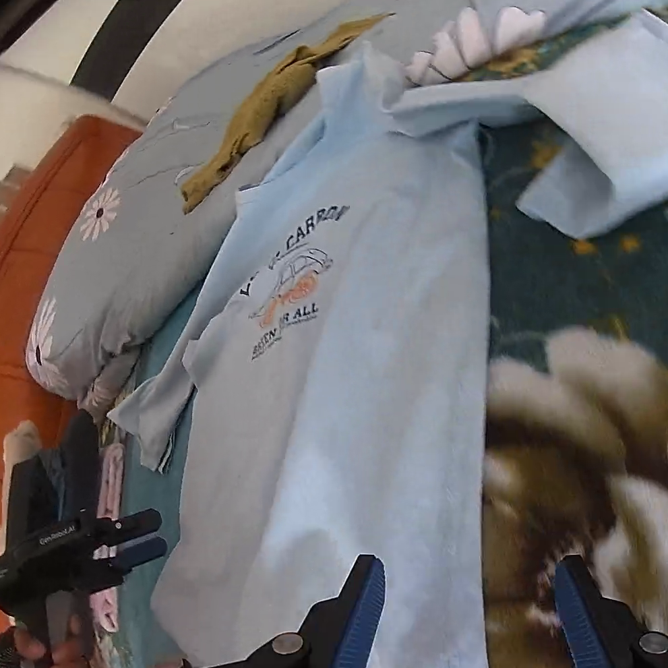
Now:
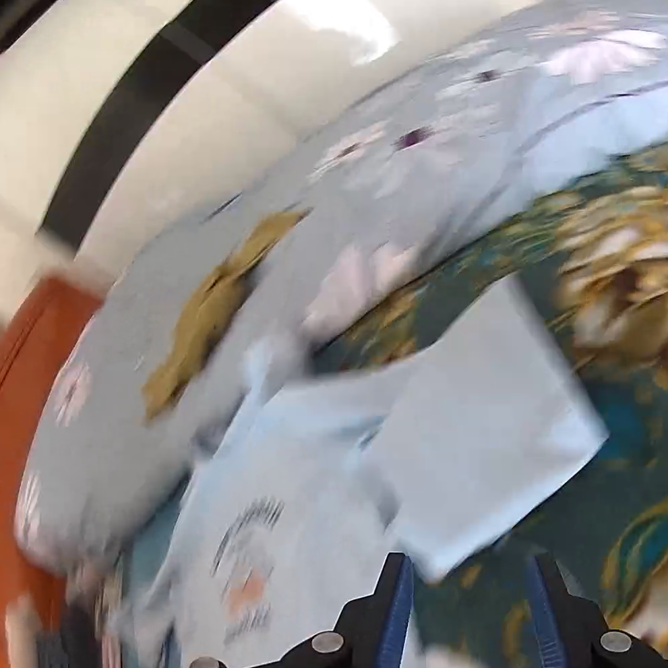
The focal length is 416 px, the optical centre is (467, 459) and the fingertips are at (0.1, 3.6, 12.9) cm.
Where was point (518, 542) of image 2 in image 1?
out of view
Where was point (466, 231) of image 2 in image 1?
[597, 10]
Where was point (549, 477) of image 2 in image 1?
out of view
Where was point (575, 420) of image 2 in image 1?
out of view
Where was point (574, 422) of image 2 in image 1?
out of view
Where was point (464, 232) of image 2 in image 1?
[595, 11]
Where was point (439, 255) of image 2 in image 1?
[565, 25]
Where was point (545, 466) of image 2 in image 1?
out of view
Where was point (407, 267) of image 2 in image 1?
[531, 29]
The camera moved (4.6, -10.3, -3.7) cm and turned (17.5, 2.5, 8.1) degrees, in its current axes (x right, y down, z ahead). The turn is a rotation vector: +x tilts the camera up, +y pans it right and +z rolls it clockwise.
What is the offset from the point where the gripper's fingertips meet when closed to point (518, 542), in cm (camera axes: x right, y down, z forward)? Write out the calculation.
In image 1: out of view, so can't triangulate
Depth ≈ 19.1 cm
Right of the camera = (x − centre x) × depth ÷ focal length = (518 − 467) × 19.1 ÷ 416 = 2.3 cm
Down from the camera = (y − centre y) × depth ÷ focal length = (542 − 459) × 19.1 ÷ 416 = 3.8 cm
Offset = (right, down, depth) − fingertips = (2.3, 3.8, 19.1) − (0.1, 3.6, 12.9) = (2.2, 0.2, 6.2) cm
Would closing now pinch that exact spot? no
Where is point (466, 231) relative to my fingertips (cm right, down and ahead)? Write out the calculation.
In image 1: (597, 10)
Lens distortion: too large to triangulate
Depth ≈ 28.2 cm
Right of the camera ≈ -0.1 cm
Down from the camera ≈ -17.3 cm
Offset = (right, down, depth) − fingertips = (-0.1, -17.3, 28.2) − (0.1, 3.6, 12.9) = (-0.2, -20.9, 15.3) cm
Would closing now pinch that exact spot? no
